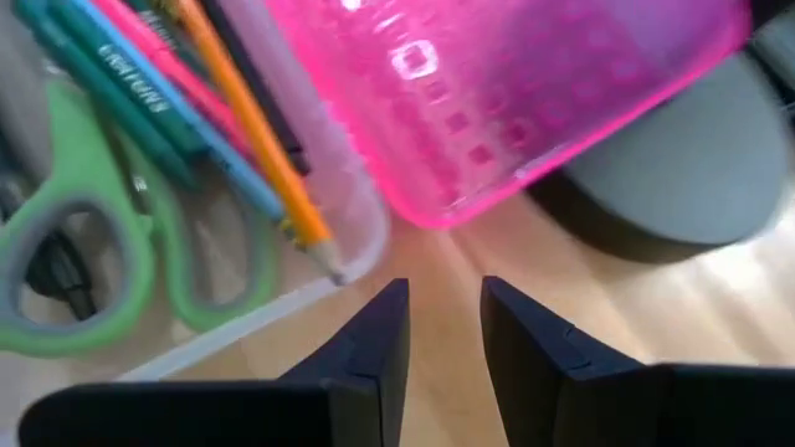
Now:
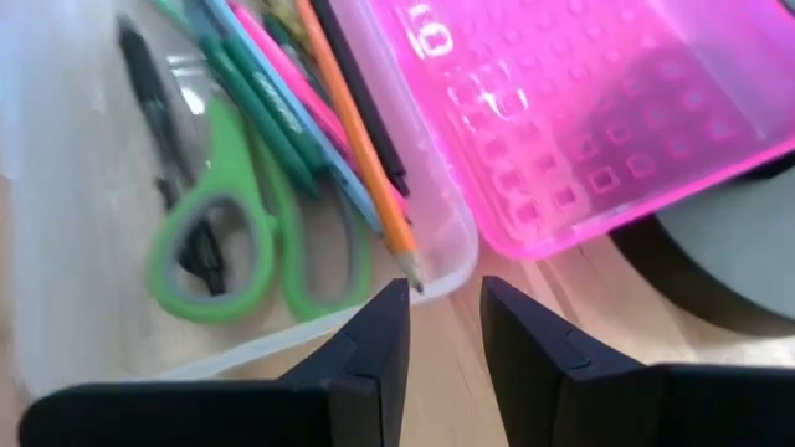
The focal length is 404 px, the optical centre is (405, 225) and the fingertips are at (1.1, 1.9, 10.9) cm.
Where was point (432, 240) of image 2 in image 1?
[339, 221]
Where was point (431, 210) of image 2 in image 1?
[334, 187]
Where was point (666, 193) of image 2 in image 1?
[580, 140]
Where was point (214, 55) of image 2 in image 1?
[39, 25]
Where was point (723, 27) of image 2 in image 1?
out of view
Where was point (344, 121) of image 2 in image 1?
[226, 96]
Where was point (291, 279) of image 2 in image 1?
[177, 287]
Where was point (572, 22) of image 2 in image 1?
out of view
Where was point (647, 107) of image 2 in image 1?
[554, 52]
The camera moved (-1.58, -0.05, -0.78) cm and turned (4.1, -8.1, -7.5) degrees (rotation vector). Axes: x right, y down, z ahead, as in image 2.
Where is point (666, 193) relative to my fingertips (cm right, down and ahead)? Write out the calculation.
Match in image 1: (580, 140)
Lens distortion: small
With the camera's turn undone = (580, 140) rotated by (-4.1, 8.1, 7.5) degrees = (659, 193)
Shift in x = 659 - 666 = -7 px, too small to triangulate
Depth by eye ≈ 15.1 cm
Right of the camera = (x - centre x) * depth / focal length = (666 - 405) * 15.1 / 404 = 9.8 cm
Down from the camera = (y - centre y) * depth / focal length = (193 - 225) * 15.1 / 404 = -1.2 cm
From the fingertips = (right, down, depth) - fingertips = (9.8, -1.2, 15.1) - (1.1, 1.9, 10.9) = (8.7, -3.1, 4.2) cm
Would closing now pinch that exact spot? no
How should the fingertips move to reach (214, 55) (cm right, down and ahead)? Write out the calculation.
Match in image 1: (39, 25)
Lens distortion: small
With the camera's turn undone = (39, 25) rotated by (-4.1, 8.1, 7.5) degrees = (164, 41)
Shift in x = 164 - 214 = -50 px
Pixels from centre = 164 - 405 = -241 px
Depth = (focal length * move right - pixels from centre * move ahead) / shift = (404 * (-1.58) - (-241) * (-0.78)) / (-50) = (-638.32 - 187.98) / (-50) = -826.3 / (-50) = 16.5 cm
Right of the camera = (x - centre x) * depth / focal length = (214 - 405) * 16.5 / 404 = -7.8 cm
Down from the camera = (y - centre y) * depth / focal length = (55 - 225) * 16.5 / 404 = -6.9 cm
From the fingertips = (right, down, depth) - fingertips = (-7.8, -6.9, 16.5) - (1.1, 1.9, 10.9) = (-8.9, -8.8, 5.6) cm
Would closing now pinch that exact spot? no
